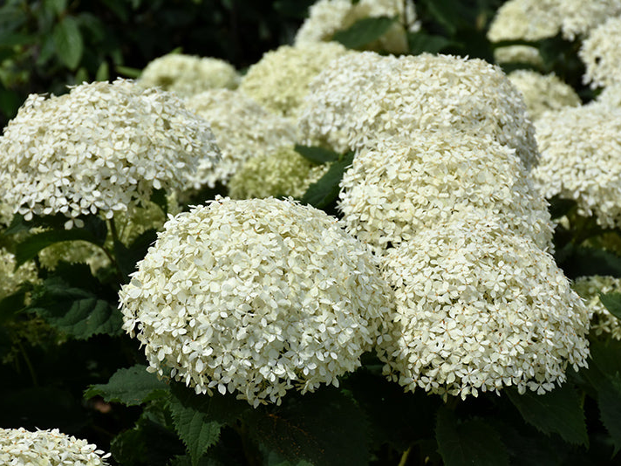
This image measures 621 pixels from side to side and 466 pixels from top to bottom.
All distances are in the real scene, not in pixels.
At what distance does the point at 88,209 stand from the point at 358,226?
97 centimetres

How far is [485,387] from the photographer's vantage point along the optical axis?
2169mm

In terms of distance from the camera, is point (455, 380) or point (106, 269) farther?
point (106, 269)

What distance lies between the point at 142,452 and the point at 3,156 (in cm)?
114

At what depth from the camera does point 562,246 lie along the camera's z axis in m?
3.65

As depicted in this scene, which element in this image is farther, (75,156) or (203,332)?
(75,156)

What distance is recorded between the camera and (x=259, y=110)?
412cm

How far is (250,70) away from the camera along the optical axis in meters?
4.86

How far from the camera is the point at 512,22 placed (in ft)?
20.4

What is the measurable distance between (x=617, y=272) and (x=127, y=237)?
210cm

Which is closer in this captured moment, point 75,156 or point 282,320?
point 282,320

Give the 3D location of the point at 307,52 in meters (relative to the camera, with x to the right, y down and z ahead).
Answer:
(-0.02, -1.06, 4.68)

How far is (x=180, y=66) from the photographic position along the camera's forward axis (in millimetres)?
5632

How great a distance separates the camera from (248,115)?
3987 millimetres

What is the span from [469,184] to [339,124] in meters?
0.92

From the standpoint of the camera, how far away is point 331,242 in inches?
90.9

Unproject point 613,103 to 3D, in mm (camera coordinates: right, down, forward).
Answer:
(1673, -715, 4348)

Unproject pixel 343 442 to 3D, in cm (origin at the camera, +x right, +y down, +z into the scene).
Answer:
(9, 59, 223)

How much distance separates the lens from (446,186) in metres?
2.63

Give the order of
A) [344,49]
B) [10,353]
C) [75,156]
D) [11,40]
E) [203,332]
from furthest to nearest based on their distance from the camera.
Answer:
[11,40] → [344,49] → [10,353] → [75,156] → [203,332]

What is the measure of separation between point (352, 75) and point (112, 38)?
4.80 metres

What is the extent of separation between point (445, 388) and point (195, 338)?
0.75 m

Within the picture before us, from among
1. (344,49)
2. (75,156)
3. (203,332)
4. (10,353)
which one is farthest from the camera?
(344,49)
